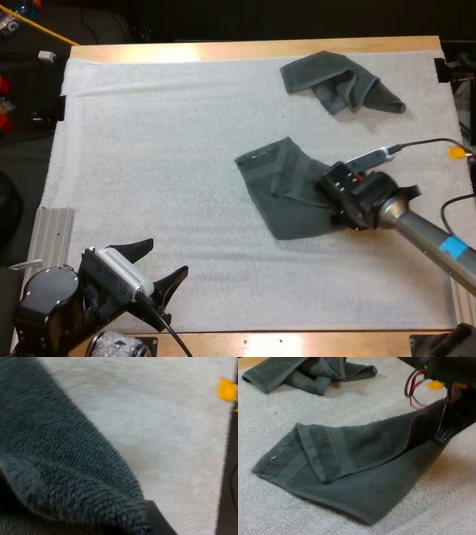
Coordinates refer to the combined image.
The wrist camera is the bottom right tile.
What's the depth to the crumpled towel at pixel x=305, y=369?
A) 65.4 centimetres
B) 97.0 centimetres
A) 65.4 centimetres
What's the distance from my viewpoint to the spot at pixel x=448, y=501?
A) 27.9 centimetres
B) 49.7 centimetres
B) 49.7 centimetres
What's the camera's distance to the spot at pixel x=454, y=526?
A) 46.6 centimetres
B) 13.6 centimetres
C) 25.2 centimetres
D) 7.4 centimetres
A) 46.6 centimetres
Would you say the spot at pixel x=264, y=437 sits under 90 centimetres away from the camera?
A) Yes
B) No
A) Yes
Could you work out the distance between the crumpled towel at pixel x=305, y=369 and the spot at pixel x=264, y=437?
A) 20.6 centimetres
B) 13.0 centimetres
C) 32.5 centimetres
A) 20.6 centimetres
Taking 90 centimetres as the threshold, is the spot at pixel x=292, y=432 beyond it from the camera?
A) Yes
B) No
B) No
